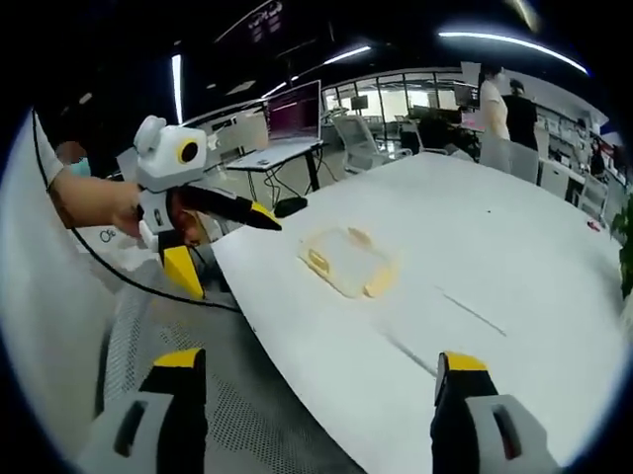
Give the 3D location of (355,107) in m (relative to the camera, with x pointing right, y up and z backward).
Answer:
(0.805, 3.038, -3.605)

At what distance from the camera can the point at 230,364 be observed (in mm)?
215

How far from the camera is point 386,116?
166.13 inches

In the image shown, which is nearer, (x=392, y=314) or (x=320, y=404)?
(x=320, y=404)

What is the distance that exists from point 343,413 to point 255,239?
42.1cm

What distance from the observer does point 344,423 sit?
0.160 metres

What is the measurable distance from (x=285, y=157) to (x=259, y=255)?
34.1 cm

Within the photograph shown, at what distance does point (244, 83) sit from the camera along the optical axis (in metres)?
3.650

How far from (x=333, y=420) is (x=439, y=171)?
0.833m

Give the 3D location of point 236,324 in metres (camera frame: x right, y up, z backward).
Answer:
(-0.127, -0.117, -0.298)

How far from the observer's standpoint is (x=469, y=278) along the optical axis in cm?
26.8

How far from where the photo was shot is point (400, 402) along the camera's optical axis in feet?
0.542

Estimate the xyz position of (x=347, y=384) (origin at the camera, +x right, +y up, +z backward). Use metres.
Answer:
(0.034, -0.151, -0.198)

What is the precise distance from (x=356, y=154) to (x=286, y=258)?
1.463 metres

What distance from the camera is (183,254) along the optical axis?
0.147 m

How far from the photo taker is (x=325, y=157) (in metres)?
3.848

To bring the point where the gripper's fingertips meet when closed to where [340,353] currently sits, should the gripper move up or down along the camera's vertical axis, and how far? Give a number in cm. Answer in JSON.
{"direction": "down", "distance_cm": 7.1}

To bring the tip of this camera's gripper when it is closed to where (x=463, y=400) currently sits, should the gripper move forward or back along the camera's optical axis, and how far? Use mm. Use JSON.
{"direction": "back", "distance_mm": 80}

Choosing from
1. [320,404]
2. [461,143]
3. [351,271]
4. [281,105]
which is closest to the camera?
[320,404]

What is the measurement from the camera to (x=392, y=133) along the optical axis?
173.22 inches

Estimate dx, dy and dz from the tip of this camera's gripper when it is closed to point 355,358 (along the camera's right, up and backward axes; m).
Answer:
(0.034, -0.075, -0.094)

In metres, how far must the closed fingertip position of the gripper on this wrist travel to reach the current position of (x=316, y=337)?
0.144

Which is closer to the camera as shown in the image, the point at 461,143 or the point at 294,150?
the point at 294,150

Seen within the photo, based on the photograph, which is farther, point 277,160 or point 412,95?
point 412,95

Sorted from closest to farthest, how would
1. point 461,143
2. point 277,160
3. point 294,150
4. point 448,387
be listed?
point 448,387 < point 277,160 < point 294,150 < point 461,143

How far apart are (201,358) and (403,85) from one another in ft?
18.381

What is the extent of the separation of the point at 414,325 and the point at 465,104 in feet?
9.931
